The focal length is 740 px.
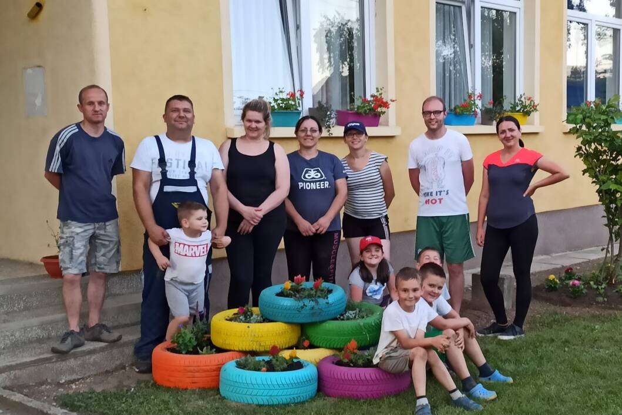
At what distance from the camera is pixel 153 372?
5.01m

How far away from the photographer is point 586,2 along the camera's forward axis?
38.0ft

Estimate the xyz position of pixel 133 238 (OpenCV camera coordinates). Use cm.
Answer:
(-146, 26, 604)

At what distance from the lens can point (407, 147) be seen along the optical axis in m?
8.41

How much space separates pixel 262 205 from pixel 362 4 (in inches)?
149

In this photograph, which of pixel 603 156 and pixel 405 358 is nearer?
pixel 405 358

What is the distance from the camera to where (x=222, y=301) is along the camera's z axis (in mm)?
6742

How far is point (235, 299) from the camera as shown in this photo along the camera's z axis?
557 centimetres

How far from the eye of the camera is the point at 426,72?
8.62m

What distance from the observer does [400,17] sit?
829cm

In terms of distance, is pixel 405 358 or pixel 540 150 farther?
pixel 540 150

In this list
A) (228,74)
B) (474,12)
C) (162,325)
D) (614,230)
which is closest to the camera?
(162,325)

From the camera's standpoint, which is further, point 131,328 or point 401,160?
point 401,160

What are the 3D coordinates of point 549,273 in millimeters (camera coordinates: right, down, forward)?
(2921, 802, 9008)

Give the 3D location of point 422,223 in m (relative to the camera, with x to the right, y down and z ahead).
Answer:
(0.96, 0.14, 6.31)

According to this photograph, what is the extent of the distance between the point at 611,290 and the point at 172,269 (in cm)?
475

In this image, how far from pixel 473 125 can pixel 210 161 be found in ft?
16.1

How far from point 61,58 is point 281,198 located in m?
2.29

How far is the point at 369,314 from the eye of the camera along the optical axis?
5.18 metres

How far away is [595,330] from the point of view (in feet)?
20.5

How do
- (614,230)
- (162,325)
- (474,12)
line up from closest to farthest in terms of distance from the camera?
(162,325), (614,230), (474,12)

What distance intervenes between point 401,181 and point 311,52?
1.79m

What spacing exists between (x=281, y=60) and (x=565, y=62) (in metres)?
4.95
